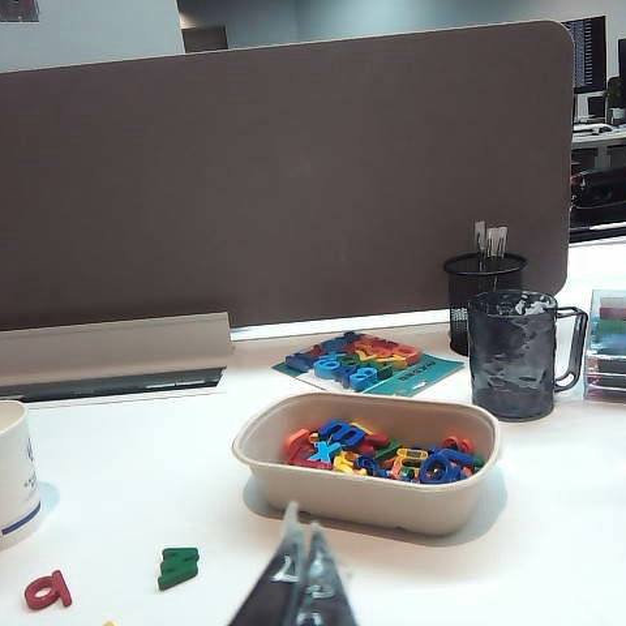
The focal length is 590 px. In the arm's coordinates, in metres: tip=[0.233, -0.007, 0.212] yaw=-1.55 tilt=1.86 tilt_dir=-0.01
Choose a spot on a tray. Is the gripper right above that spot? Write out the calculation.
Tray: at (262, 445)
Going straight down, the gripper lands: below the picture
Error right in the picture ≈ -0.086 m
Error up in the picture ≈ 0.326 m
Picture right, in the arm's axes = (cos(yaw), sin(yaw)) = (cos(-1.55), sin(-1.55)) = (0.021, -1.000)
Picture up, in the arm's axes = (-sin(yaw), cos(yaw)) = (1.000, 0.021)
Move = error right × picture right + error up × picture up = -0.086 × (0.021, -1.000) + 0.326 × (1.000, 0.021) = (0.324, 0.093) m
New position = tip + move = (0.233, -0.007) + (0.324, 0.093) = (0.557, 0.086) m
Length of the move = √(0.324² + 0.093²) = 0.337 m
Lined up (within 0.02 m)? 0.337 ≥ 0.02, so no
